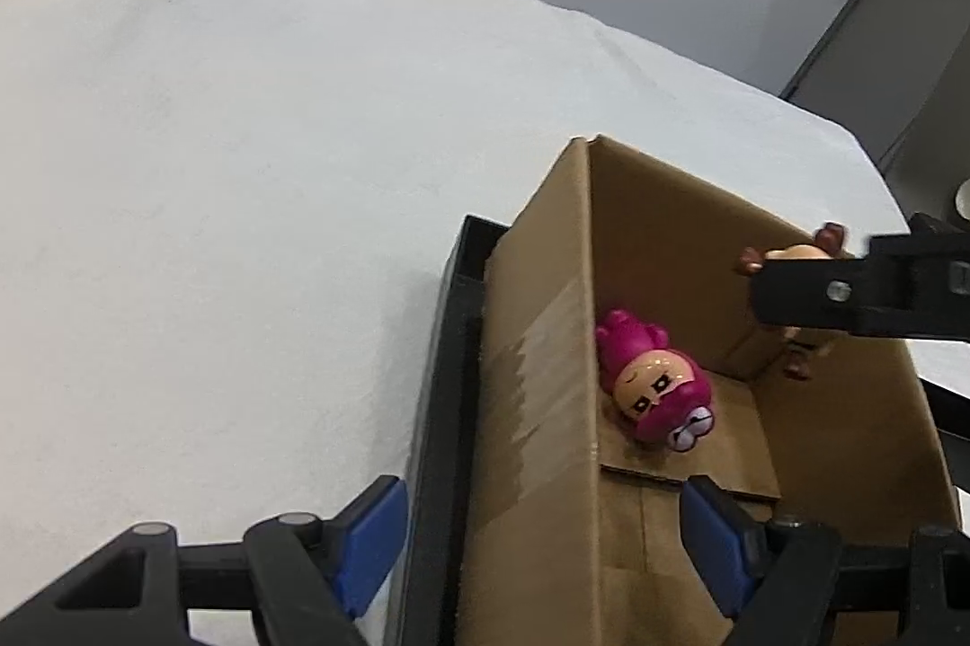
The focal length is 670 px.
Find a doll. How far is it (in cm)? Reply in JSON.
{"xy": [654, 384], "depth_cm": 26.2}
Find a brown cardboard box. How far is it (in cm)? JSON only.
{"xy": [580, 575], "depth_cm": 13.7}
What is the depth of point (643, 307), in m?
0.295
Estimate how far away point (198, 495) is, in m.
0.203
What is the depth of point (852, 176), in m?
0.634
